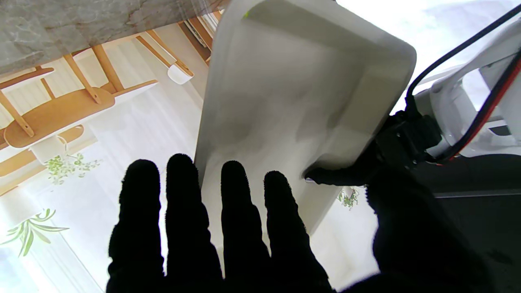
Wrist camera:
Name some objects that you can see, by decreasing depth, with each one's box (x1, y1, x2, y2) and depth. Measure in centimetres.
1. green potted plant: [337, 188, 359, 210]; 74.6 cm
2. wooden chair: [136, 30, 194, 84]; 50.8 cm
3. wooden chair: [0, 45, 158, 148]; 39.2 cm
4. green potted plant: [45, 153, 102, 185]; 37.8 cm
5. green potted plant: [0, 208, 69, 257]; 34.5 cm

